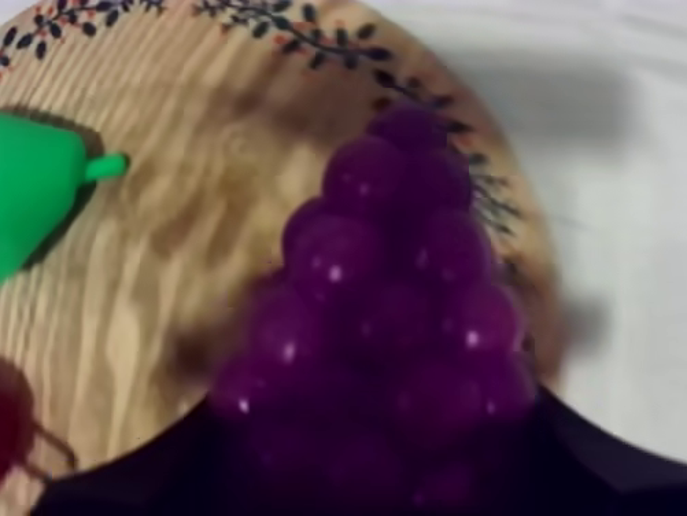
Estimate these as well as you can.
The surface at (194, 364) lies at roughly 19 centimeters from the camera.
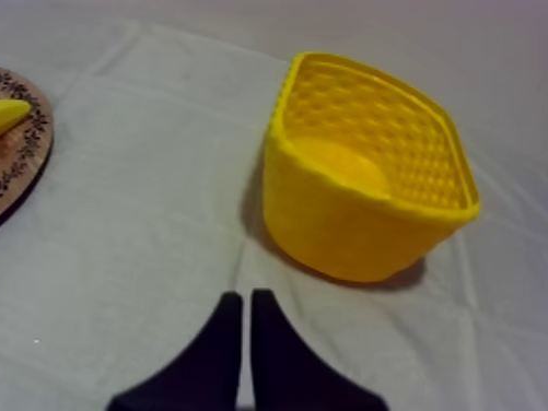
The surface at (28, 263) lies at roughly 27 centimeters from the camera.
